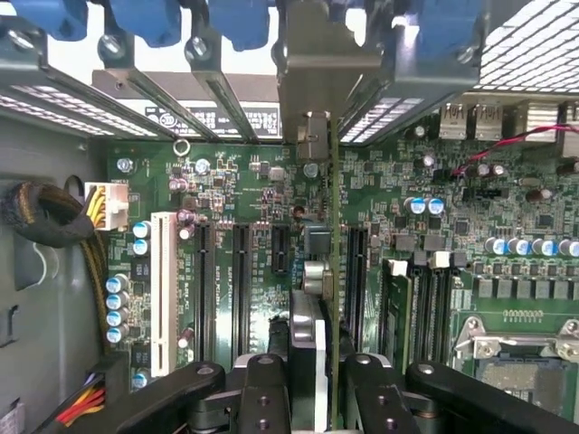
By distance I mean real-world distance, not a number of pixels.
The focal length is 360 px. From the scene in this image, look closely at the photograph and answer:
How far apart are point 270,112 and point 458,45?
126mm

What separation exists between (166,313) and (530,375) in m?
0.203

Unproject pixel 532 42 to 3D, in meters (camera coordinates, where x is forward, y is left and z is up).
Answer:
(0.106, -0.073, 0.054)

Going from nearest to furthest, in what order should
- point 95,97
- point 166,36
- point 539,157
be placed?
point 166,36
point 95,97
point 539,157

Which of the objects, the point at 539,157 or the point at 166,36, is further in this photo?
the point at 539,157

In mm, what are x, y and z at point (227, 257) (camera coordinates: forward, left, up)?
(195, 33, -20)

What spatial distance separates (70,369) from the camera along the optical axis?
0.573 ft

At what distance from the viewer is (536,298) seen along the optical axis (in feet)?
0.644

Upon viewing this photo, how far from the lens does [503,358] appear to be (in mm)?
196

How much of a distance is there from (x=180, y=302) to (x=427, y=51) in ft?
0.555

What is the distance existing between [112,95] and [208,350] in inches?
5.52

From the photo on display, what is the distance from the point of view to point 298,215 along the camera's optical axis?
0.192 metres

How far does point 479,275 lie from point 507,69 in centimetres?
11.1

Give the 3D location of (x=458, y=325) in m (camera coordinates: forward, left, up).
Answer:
(0.197, -0.095, -0.058)

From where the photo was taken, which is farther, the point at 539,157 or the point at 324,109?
the point at 539,157

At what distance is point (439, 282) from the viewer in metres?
0.190

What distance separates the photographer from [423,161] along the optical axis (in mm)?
182

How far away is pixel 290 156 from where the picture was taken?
0.629ft

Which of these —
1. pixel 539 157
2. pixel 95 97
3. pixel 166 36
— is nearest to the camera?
pixel 166 36

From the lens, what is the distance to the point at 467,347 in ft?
0.645

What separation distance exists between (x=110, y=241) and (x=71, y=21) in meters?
0.141

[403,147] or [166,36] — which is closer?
[166,36]

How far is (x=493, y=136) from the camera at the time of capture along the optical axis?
175 mm
